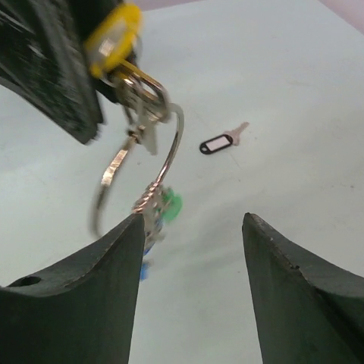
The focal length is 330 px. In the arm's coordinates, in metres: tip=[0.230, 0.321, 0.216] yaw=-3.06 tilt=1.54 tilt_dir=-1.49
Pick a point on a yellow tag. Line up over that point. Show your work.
Yellow tag: pixel (114, 30)
Spot straight below the gripper: (182, 329)
Gap right in the picture ≈ -0.029 m
Gap up in the picture ≈ 0.019 m
Picture right, in the arm's axes = (cos(yaw), sin(yaw)) = (cos(-3.06), sin(-3.06)) = (-0.997, -0.082)
Picture up, in the arm's axes = (-sin(yaw), cos(yaw)) = (0.082, -0.997)
Move = gap right × picture right + gap up × picture up = -0.029 × (-0.997, -0.082) + 0.019 × (0.082, -0.997) = (0.030, -0.017) m
Target = tip + move = (0.230, 0.321) + (0.030, -0.017) = (0.260, 0.304) m
Distance to move = √(0.030² + (-0.017)²) = 0.034 m
Lined up already (within 0.02 m)? 0.034 ≥ 0.02, so no
